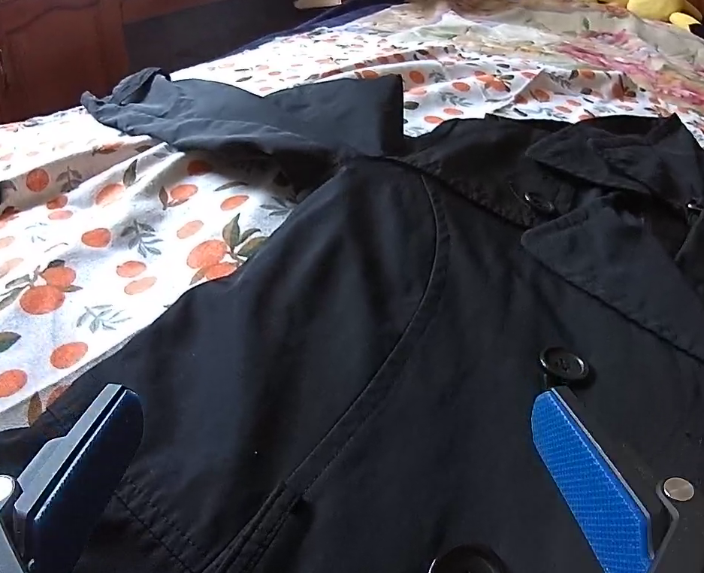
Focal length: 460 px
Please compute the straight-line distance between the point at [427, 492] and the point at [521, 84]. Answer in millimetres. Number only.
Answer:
496
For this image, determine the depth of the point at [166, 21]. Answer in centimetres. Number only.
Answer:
107.7
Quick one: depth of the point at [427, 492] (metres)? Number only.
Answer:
0.130
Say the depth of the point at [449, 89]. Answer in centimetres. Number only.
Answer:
46.1
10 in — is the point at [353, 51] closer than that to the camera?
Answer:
No
